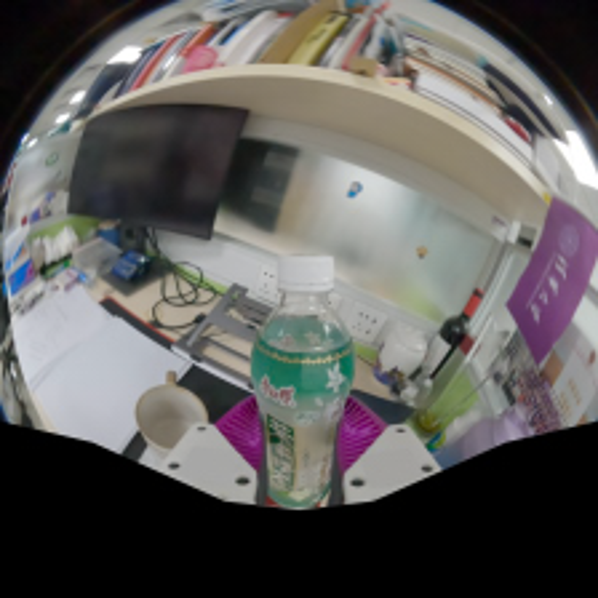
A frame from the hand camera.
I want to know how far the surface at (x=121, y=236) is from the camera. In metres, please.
0.531

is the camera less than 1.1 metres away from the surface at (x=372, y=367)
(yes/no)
yes

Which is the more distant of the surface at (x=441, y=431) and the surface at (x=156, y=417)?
surface at (x=441, y=431)

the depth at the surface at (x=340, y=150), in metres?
0.414

